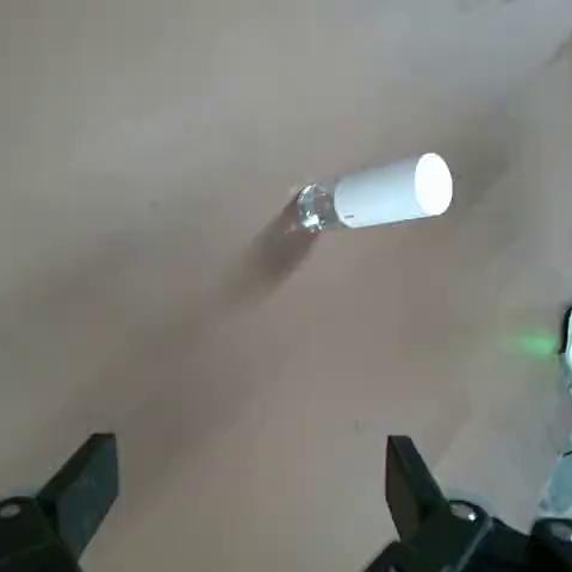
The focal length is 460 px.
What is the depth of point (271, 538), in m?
0.538
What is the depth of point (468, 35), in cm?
82.6
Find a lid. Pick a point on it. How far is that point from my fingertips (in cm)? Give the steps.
Where the fingertips would meet: at (255, 442), depth: about 15.6 cm
Lid: at (435, 185), depth: about 44.2 cm
Ahead = object depth - fingertip depth = 44.2 - 15.6 = 28.6 cm
Right of the fingertips: about 15.8 cm
Down from the fingertips: about -15.4 cm
Total distance = sqrt(ahead^2 + right^2 + down^2) = sqrt(28.6^2 + 15.8^2 + (-15.4)^2) = 36.1 cm
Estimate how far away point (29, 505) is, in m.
0.100
